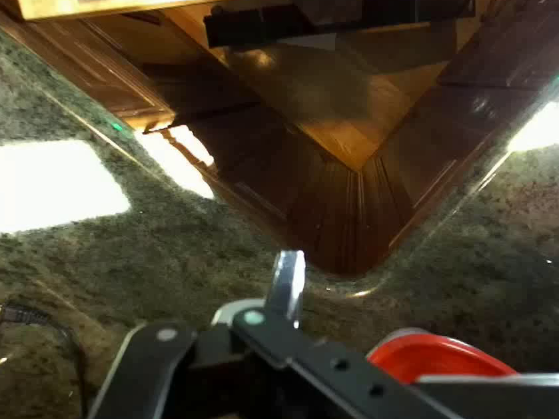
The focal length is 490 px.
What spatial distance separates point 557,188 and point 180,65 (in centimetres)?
70.3

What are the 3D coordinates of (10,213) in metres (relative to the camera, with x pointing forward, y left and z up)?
(0.467, 0.236, -0.004)

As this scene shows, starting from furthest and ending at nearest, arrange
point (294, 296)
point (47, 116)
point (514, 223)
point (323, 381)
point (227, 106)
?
point (227, 106)
point (47, 116)
point (514, 223)
point (294, 296)
point (323, 381)

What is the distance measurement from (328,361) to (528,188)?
362 millimetres

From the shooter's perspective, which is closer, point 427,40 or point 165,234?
point 165,234

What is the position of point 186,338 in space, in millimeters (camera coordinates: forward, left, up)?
(109, 20, -28)

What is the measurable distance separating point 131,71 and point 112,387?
1.990 ft

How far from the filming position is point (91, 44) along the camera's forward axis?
616 mm

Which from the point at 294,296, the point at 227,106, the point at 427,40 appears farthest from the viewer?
the point at 427,40

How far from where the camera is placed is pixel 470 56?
93.6 cm

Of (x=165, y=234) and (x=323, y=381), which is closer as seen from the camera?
(x=323, y=381)

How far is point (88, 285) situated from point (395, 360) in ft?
0.96

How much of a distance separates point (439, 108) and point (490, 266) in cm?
53.2

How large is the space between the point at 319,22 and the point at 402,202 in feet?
2.42

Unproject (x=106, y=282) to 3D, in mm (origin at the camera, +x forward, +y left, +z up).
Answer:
(471, 157, -67)

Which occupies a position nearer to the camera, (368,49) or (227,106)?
(227,106)

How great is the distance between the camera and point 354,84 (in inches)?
49.55

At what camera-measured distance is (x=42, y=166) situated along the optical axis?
45.0 cm

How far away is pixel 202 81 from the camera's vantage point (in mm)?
945

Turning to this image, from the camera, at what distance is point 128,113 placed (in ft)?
1.65

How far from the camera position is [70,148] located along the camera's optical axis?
44.2cm

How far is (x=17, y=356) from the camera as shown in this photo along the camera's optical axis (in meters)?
0.51

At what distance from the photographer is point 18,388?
51.6 centimetres
